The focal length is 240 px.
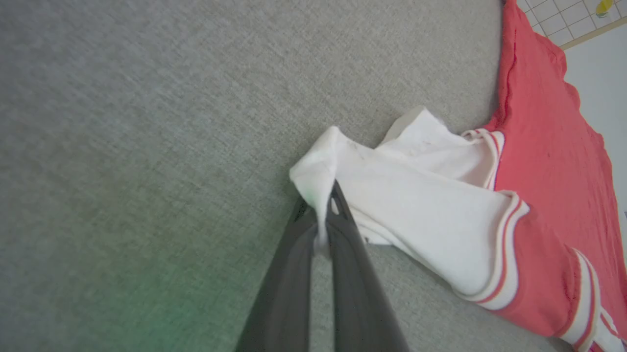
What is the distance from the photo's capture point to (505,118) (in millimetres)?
179

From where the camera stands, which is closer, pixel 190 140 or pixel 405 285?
pixel 190 140

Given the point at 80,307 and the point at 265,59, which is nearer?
the point at 80,307

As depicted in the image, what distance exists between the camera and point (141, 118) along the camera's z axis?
0.274ft

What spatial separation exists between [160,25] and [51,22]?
34 mm

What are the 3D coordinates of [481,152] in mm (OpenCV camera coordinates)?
(107, -9, 150)

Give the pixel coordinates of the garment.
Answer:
[539, 195]

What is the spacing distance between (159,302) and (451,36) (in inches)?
8.79

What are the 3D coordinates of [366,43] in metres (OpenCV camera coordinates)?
(0.030, -0.067, 0.130)

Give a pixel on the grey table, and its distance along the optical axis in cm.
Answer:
(146, 146), 8.3 cm

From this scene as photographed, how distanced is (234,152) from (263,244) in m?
0.04

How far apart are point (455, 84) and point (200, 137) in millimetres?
161

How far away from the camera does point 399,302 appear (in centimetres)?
12.1

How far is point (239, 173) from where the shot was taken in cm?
9.3

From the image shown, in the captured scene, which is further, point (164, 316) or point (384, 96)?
point (384, 96)

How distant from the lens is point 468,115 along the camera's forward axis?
0.530 ft

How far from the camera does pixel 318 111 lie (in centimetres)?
11.1

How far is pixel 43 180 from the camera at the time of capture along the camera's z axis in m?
0.07

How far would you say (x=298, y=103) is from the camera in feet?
0.35
